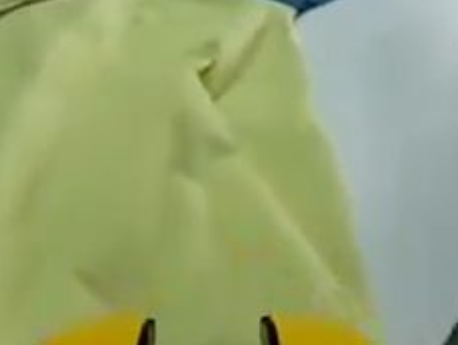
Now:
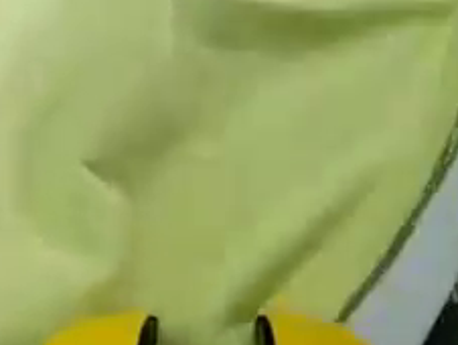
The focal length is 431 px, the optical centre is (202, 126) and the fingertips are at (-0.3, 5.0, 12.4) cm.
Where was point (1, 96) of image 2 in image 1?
[24, 214]
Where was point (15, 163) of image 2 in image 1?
[30, 274]
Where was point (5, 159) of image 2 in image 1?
[22, 269]
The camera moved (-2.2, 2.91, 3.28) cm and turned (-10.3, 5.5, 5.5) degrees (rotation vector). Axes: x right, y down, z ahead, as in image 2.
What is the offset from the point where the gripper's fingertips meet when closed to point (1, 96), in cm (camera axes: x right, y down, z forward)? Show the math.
Match in image 1: (24, 214)
Lens distortion: too large to triangulate
Depth by eye ≈ 15.4 cm
Right of the camera ≈ -7.8 cm
Down from the camera ≈ -1.2 cm
Offset = (right, down, depth) - fingertips = (-7.8, -1.2, 15.4) - (-0.3, 5.0, 12.4) = (-7.5, -6.2, 3.0) cm
Would the fingertips close on that exact spot? no
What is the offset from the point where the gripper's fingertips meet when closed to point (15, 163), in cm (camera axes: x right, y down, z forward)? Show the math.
Match in image 1: (30, 274)
Lens distortion: too large to triangulate
Depth by eye ≈ 14.0 cm
Right of the camera ≈ -6.5 cm
Down from the camera ≈ 1.3 cm
Offset = (right, down, depth) - fingertips = (-6.5, 1.3, 14.0) - (-0.3, 5.0, 12.4) = (-6.2, -3.7, 1.6) cm
Would the fingertips close on that exact spot? no
